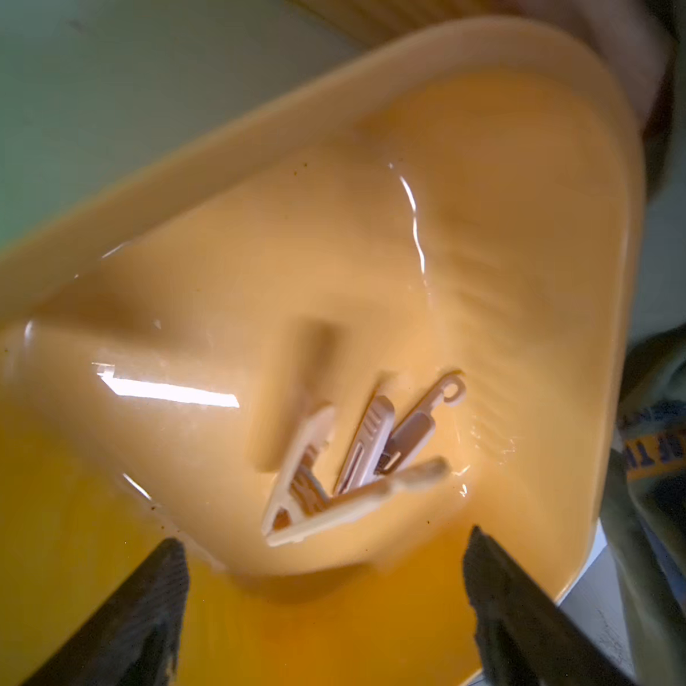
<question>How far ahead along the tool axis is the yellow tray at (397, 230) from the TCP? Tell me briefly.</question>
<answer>Around 2.8 inches to go.</answer>
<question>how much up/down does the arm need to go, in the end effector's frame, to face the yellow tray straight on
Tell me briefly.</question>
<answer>Target offset 2.3 inches up.</answer>
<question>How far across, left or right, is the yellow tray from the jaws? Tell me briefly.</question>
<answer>Roughly 0.9 inches right for the yellow tray.</answer>
